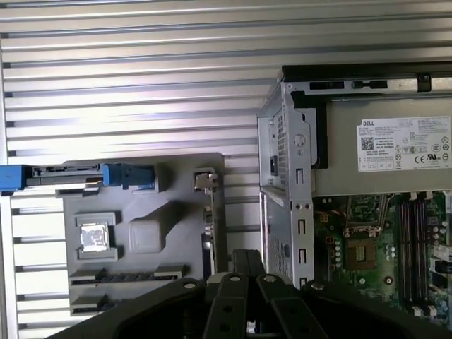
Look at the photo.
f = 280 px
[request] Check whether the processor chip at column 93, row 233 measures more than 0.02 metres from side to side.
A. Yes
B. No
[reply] A
